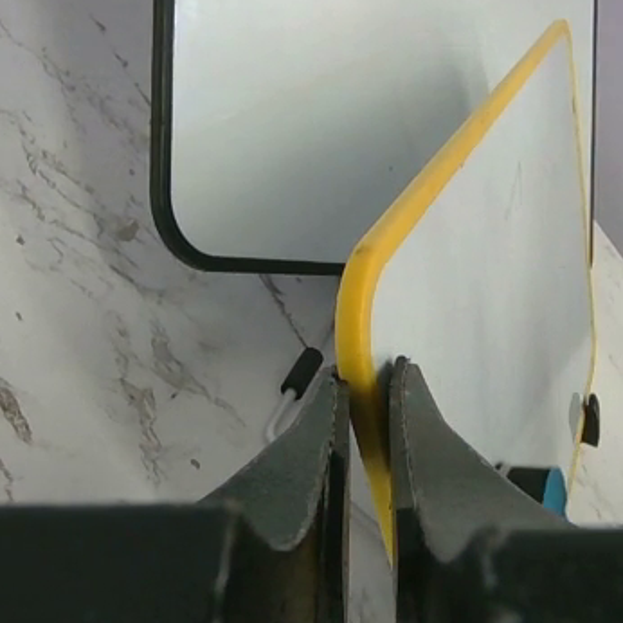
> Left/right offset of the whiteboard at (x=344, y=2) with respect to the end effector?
left: 14 millimetres
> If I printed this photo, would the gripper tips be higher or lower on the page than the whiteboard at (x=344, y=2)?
lower
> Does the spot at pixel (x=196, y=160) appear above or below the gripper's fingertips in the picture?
above
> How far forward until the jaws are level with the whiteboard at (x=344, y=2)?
about 214 millimetres
